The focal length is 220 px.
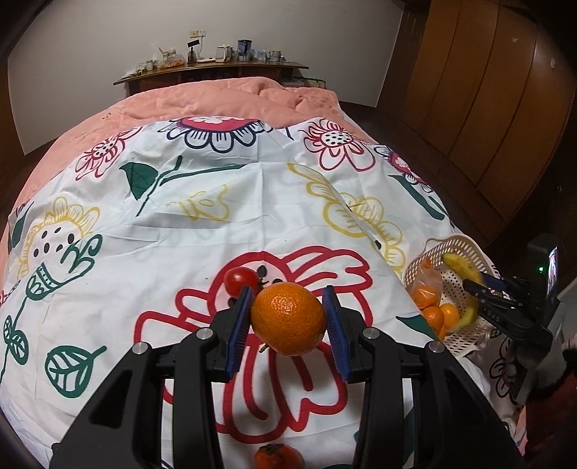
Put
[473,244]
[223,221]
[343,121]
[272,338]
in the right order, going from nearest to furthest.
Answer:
[272,338] < [223,221] < [473,244] < [343,121]

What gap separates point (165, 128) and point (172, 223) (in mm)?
289

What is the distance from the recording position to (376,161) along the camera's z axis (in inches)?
17.56

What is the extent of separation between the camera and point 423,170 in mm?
1781

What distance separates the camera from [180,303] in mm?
162

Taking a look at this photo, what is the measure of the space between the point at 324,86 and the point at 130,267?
10.047 ft

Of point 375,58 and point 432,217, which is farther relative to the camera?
point 375,58

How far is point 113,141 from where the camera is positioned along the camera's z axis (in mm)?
368

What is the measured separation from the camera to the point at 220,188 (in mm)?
239

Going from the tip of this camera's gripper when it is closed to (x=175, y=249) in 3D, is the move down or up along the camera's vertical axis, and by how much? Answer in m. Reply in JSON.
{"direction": "up", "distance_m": 0.022}

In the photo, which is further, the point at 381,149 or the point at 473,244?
the point at 381,149

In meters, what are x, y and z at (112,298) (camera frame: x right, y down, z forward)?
(-0.148, 0.053, 0.141)

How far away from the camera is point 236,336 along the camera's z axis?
0.255 feet

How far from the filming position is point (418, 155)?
179.7cm

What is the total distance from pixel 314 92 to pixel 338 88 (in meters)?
1.97

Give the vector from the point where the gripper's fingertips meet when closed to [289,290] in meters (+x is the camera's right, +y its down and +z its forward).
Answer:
(0.002, -0.008, -0.023)

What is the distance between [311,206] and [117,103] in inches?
51.09

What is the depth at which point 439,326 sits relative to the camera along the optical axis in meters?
0.23

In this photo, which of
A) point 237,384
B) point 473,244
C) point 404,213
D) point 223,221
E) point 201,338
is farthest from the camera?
point 404,213

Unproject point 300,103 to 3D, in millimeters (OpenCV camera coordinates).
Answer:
(64, -568, 826)

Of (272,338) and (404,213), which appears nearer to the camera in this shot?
(272,338)

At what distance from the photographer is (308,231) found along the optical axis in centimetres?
22.2

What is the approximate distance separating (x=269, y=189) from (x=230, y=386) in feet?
0.68

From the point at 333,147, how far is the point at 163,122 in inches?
15.60

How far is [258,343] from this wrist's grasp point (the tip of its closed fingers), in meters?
0.05

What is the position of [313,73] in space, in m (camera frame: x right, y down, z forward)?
(0.365, -2.119, 2.304)

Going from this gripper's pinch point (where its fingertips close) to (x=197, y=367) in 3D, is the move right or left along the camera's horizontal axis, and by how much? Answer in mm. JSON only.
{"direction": "left", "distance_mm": 28}
